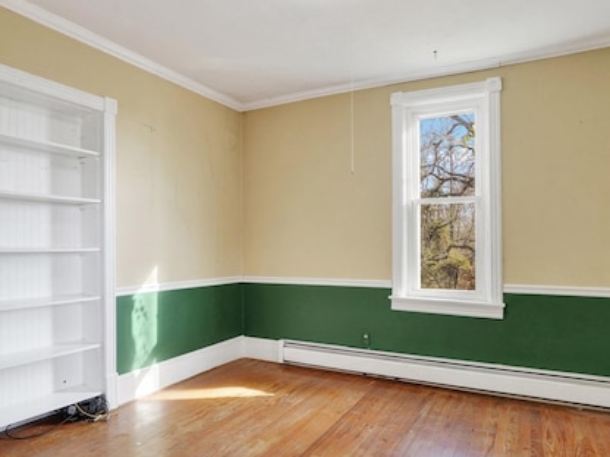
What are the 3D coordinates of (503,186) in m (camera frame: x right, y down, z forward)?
(1.63, -0.34, 3.80)

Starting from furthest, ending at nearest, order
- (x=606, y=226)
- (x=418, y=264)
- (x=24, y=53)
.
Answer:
(x=418, y=264), (x=606, y=226), (x=24, y=53)

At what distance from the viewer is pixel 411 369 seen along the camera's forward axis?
13.2ft

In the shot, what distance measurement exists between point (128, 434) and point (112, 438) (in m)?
0.11

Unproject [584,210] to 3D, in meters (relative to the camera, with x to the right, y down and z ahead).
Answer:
(2.12, -0.13, 3.54)

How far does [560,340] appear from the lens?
3.56 metres

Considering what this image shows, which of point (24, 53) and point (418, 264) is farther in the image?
point (418, 264)

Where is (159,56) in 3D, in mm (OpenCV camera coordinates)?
(-1188, -1389, 3654)

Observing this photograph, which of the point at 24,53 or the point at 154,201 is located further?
the point at 154,201

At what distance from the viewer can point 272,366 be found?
449 centimetres

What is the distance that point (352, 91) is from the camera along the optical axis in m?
4.43

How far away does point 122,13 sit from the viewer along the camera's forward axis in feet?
9.79

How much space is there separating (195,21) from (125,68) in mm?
836

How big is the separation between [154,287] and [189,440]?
141cm

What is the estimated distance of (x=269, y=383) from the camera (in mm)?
3984

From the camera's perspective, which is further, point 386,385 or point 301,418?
point 386,385

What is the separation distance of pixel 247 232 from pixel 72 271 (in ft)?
6.58

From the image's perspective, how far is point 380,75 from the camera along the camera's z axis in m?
4.18

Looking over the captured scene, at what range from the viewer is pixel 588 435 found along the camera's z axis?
294 centimetres

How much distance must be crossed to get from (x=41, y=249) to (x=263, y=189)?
243cm

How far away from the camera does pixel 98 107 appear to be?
3306 millimetres

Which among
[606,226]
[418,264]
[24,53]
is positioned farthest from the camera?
[418,264]

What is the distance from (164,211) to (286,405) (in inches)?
76.4
